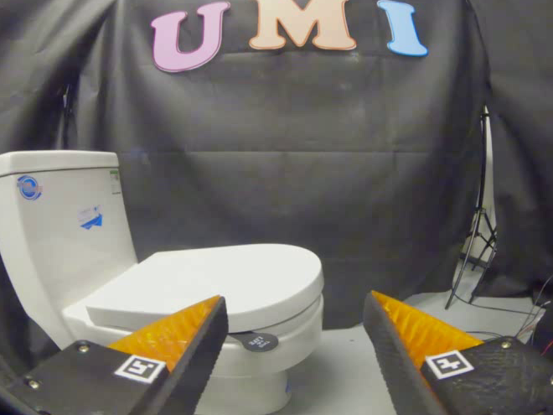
Please report the distance between the lens and the point at [246, 108]. Reply in plain English.

Around 805 millimetres.

Is the point at [451, 229] less than 490 millimetres from the camera? Return a boolean.

false

Between the toilet seen at [90, 260] and the point at [467, 296], how far is it? Reply in plain English.

About 1389 millimetres apart.

How much distance separates the camera from the toilet seen at [90, 260]? Reply in plain English.

Its depth is about 485 millimetres.

How far off is the point at [518, 276] from whoever took this picture? Reply in plain English.

857 millimetres, roughly.

Depth-wise, the point at [467, 296] or the point at [259, 189]: which comes first? Reply in plain English.

That would be the point at [259, 189].

